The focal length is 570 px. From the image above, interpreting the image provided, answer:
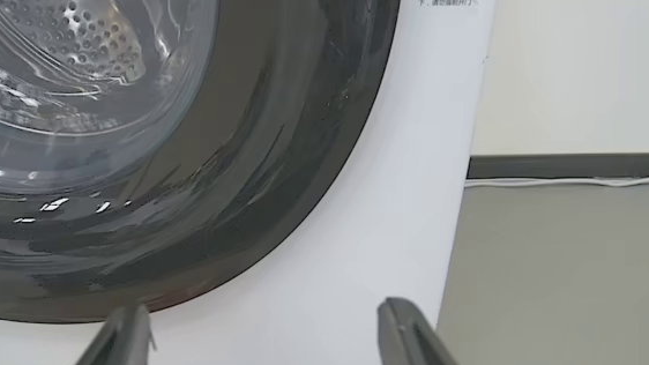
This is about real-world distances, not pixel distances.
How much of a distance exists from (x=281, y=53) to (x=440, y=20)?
0.09 meters

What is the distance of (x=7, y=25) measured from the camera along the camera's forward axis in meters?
0.35

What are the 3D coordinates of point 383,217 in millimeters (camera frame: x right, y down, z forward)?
(40, 24, 382)

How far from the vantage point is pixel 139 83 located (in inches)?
14.07

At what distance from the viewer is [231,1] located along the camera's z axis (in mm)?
290

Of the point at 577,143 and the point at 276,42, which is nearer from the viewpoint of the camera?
the point at 276,42

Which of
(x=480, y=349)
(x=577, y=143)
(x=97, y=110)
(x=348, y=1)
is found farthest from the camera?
(x=577, y=143)

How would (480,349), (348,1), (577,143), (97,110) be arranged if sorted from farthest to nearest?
(577,143), (480,349), (97,110), (348,1)

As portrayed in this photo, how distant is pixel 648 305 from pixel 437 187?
492 millimetres

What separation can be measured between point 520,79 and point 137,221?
611 mm

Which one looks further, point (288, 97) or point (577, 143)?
point (577, 143)

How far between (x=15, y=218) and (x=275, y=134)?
0.20 meters

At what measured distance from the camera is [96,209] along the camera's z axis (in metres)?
0.36

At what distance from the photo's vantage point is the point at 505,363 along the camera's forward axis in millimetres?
641

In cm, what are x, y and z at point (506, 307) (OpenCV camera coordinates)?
(22.3, 15.5, 71.4)

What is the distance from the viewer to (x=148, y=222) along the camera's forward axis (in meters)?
0.36

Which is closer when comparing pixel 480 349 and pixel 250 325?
pixel 250 325

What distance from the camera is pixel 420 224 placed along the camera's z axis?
38.7cm

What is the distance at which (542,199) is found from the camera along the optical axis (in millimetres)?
885

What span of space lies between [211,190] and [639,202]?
75.6 cm

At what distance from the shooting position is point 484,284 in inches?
29.33

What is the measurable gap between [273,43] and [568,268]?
24.15 inches

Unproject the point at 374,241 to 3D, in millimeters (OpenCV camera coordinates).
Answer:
(35, 42, 393)
